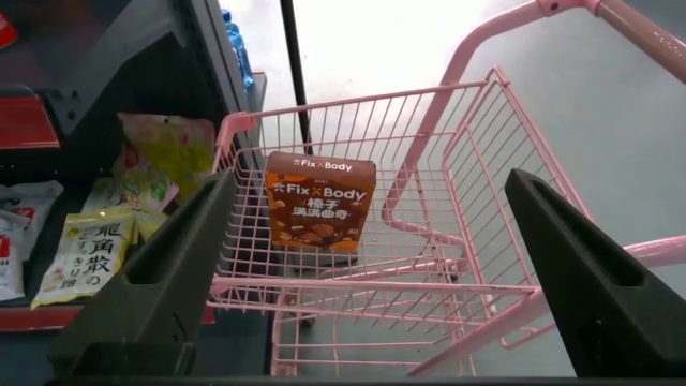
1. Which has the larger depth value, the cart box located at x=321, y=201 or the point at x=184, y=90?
the point at x=184, y=90
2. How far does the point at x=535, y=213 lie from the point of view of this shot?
approx. 10.4 centimetres
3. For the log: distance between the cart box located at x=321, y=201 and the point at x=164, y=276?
approx. 37.5 centimetres
